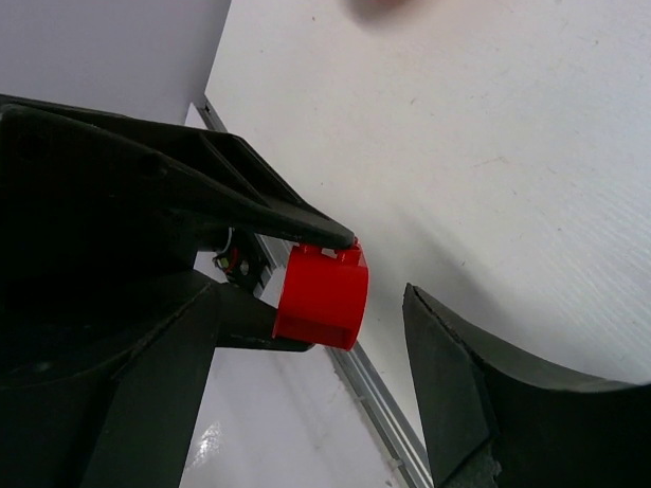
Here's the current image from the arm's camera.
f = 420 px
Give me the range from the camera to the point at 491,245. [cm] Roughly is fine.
29 centimetres
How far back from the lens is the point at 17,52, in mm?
610 millimetres
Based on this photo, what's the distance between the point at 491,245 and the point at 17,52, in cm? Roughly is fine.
71 centimetres
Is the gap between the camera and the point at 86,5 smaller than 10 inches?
No
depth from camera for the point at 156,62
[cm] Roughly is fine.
70 centimetres
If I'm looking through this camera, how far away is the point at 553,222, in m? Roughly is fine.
0.26 metres
